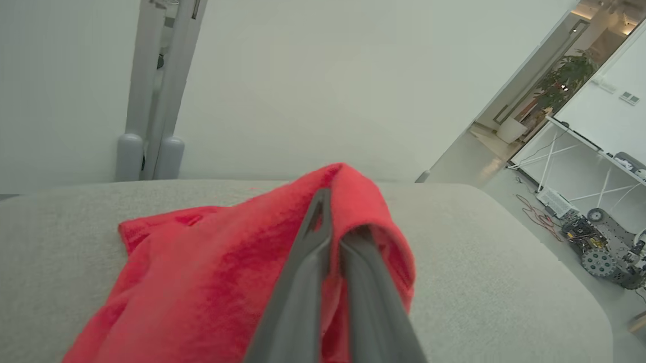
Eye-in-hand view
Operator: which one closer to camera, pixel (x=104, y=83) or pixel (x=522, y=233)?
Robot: I'd say pixel (x=104, y=83).
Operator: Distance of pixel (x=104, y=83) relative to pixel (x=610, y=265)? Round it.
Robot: About 314 centimeters.
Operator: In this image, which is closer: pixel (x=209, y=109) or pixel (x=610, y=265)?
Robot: Pixel (x=209, y=109).
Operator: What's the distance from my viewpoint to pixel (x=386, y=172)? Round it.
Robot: That's 102 centimeters.
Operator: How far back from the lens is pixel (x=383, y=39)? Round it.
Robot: Roughly 59 centimeters from the viewpoint.
